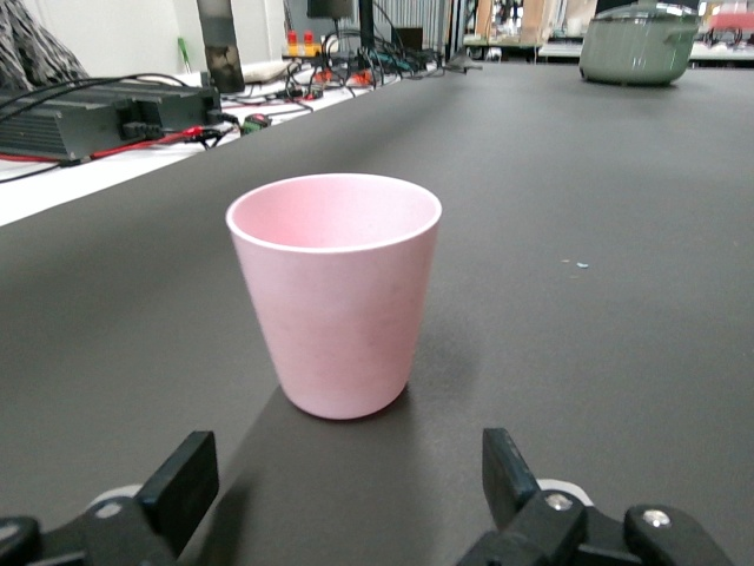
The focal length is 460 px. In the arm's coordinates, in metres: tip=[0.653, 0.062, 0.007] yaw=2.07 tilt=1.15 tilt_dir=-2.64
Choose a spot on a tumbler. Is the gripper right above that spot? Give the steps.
Tumbler: at (335, 303)
Where the gripper would land: (352, 467)
Gap right in the picture ≈ -0.003 m
Gap up in the picture ≈ 0.013 m
Picture right, in the arm's axes = (cos(yaw), sin(yaw)) = (cos(2.07), sin(2.07)) = (-0.479, 0.878)
Picture up, in the arm's axes = (-sin(yaw), cos(yaw)) = (-0.878, -0.479)
Move = gap right × picture right + gap up × picture up = -0.003 × (-0.479, 0.878) + 0.013 × (-0.878, -0.479) = (-0.010, -0.009) m
Goal = tip + move = (0.653, 0.062) + (-0.010, -0.009) = (0.643, 0.053) m
Length of the move = √((-0.010)² + (-0.009)²) = 0.013 m
Lined up (within 0.02 m)? 0.013 < 0.02, so yes
